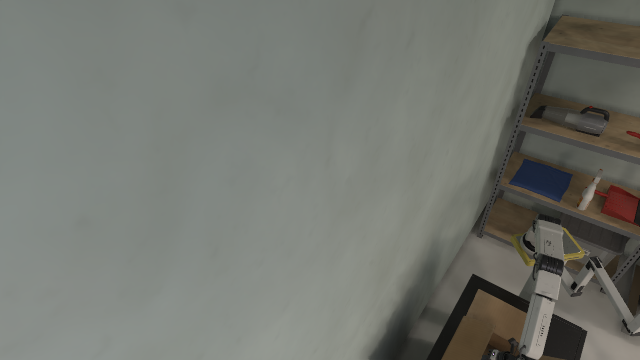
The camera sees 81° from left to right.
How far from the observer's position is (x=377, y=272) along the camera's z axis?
1323mm

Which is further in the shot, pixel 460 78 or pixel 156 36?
pixel 460 78

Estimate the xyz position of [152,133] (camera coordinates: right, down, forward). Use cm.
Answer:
(-18.3, -5.1, 40.8)

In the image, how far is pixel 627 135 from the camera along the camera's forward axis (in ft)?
6.89

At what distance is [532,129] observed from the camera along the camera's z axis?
2.22 m

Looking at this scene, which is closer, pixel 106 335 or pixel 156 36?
pixel 156 36

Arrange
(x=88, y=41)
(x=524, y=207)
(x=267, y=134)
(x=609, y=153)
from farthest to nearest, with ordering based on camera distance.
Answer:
1. (x=524, y=207)
2. (x=609, y=153)
3. (x=267, y=134)
4. (x=88, y=41)

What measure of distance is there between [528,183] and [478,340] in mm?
1498

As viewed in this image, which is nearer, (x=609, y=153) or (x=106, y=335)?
(x=106, y=335)

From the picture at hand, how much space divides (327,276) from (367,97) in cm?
46.8

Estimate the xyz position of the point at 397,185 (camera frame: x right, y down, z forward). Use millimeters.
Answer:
(236, 17, 1139)

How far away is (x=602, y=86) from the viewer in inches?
88.51

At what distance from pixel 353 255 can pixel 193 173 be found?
26.62 inches

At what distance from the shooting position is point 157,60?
0.38 m

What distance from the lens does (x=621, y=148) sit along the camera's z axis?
2024mm

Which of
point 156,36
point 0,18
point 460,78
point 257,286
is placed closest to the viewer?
point 0,18

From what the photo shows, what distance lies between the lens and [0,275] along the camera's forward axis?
1.112 feet

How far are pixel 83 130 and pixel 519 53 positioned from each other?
206.3 centimetres

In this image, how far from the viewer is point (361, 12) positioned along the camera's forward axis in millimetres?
640

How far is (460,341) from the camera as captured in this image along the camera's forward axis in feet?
4.88

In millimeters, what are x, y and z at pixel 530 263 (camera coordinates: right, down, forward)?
(927, 368, 1646)

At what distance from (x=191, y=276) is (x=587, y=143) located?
229.6 cm

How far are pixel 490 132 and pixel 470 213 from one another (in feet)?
2.57
